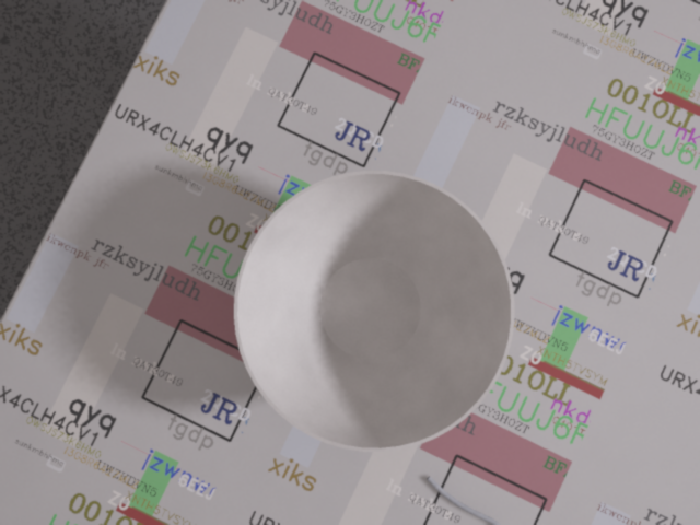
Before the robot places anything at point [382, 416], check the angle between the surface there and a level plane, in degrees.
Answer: 58
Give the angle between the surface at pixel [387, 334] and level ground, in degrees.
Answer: 0
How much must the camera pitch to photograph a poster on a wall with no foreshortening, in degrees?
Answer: 86
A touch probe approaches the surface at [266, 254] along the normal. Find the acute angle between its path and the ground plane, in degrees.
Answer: 26
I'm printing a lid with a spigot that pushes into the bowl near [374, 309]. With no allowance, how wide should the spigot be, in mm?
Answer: 141
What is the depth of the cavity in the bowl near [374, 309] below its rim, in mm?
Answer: 62
